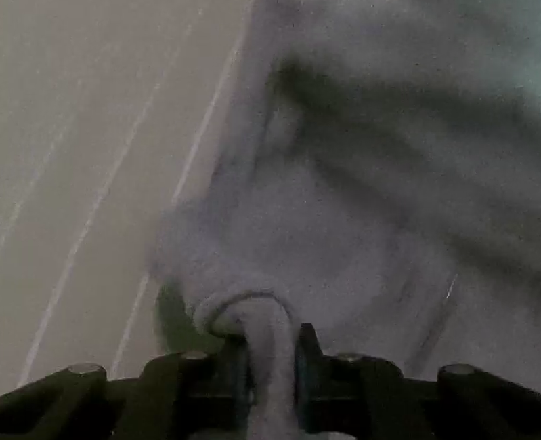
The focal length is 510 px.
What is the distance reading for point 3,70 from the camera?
27.7 cm

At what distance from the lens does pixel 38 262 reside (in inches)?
9.07

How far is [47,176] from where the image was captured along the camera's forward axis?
0.26 metres

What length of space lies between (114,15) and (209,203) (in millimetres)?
173

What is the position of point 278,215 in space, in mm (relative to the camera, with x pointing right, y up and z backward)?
(5, 3, -285)

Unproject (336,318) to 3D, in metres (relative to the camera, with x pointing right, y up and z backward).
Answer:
(0.034, -0.051, -0.257)

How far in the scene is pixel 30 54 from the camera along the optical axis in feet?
0.96

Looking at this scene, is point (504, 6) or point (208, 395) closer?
point (208, 395)

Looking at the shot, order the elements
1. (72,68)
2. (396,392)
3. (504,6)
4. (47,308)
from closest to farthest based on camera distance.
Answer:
(396,392) → (47,308) → (72,68) → (504,6)

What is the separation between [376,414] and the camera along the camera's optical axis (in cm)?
7.8

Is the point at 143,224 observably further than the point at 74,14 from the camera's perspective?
No

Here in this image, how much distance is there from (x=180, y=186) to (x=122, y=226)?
44 millimetres

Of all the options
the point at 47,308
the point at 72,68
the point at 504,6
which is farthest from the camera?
the point at 504,6

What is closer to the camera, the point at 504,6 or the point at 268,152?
the point at 268,152

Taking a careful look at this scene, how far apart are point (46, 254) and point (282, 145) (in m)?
0.15

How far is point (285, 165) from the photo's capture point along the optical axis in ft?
0.99

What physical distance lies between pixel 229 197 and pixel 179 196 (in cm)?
2.9

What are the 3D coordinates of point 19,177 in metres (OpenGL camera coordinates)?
(-0.135, 0.022, -0.248)

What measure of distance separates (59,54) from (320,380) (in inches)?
11.31

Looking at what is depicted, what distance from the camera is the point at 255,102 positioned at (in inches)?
12.78

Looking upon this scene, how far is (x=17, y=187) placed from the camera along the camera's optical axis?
0.803 feet

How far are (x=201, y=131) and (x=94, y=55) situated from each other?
0.09 m

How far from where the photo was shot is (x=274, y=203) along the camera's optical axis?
0.29 metres
